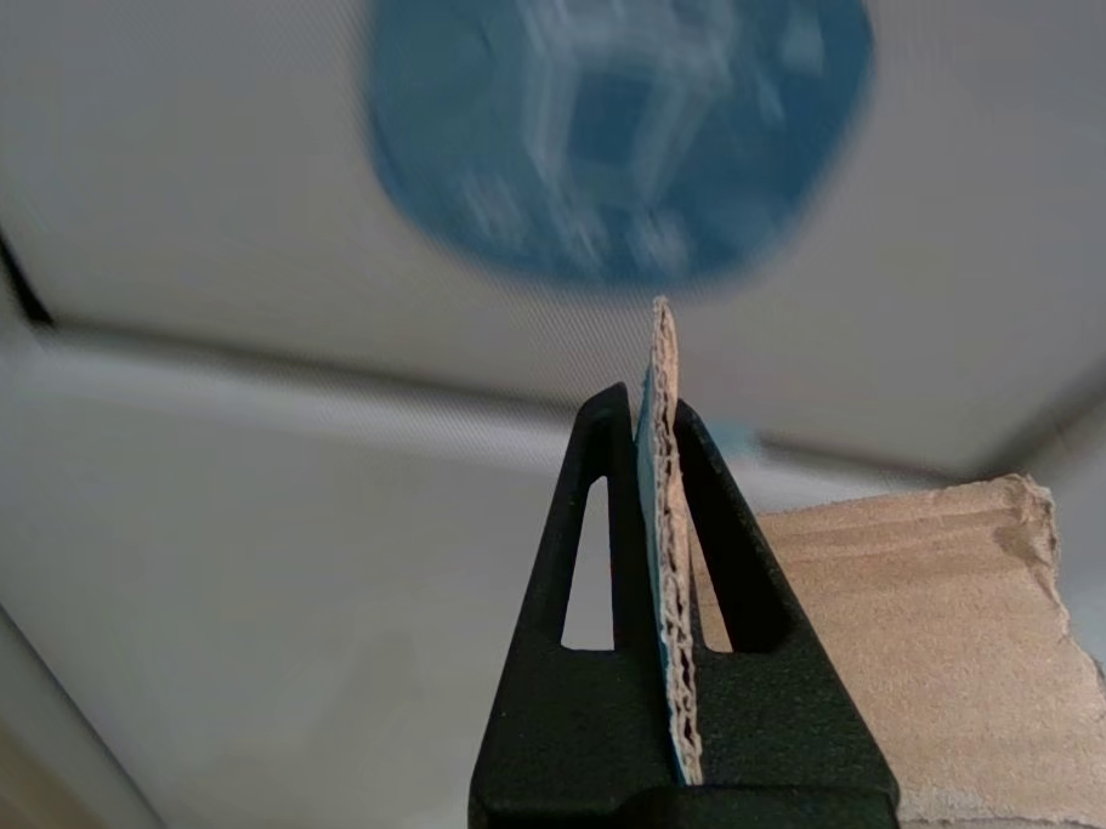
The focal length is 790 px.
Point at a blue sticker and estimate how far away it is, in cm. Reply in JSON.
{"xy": [607, 131], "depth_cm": 15.9}
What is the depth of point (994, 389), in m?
0.22
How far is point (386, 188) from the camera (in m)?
0.17
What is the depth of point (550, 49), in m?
0.14
